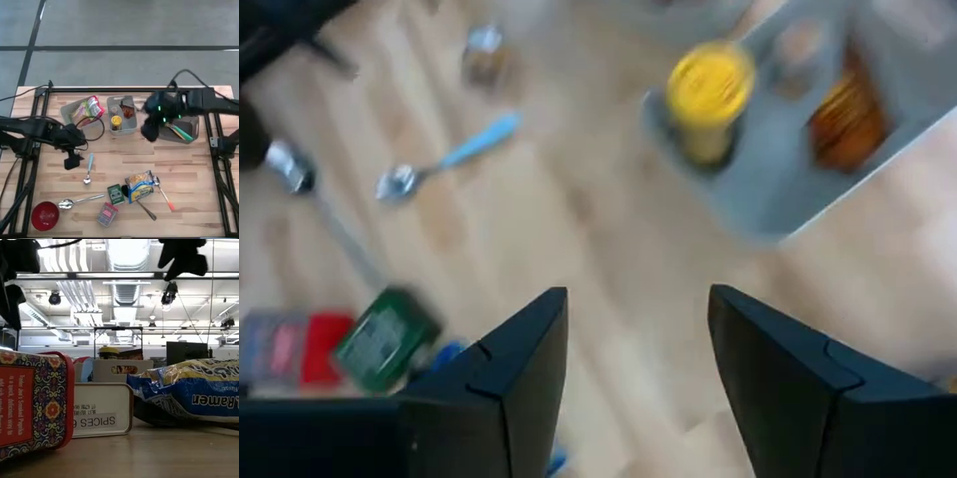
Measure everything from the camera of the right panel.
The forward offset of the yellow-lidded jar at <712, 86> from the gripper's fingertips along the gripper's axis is 0.179 m.
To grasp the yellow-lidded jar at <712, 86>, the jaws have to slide right.
